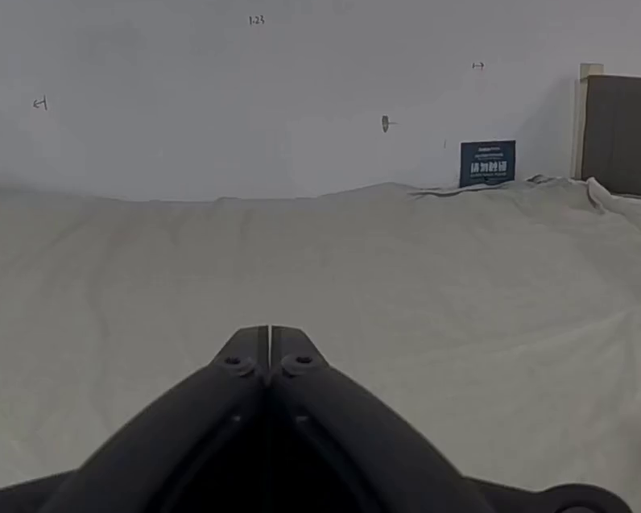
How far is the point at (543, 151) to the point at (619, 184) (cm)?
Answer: Close to 30 centimetres.
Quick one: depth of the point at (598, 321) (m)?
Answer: I'd estimate 0.55 metres.
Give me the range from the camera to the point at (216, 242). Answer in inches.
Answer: About 34 inches from the camera.
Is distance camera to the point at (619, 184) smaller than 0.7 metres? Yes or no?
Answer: no
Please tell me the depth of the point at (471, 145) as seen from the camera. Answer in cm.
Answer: 122 centimetres from the camera.
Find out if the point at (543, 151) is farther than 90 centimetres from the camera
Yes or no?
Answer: yes
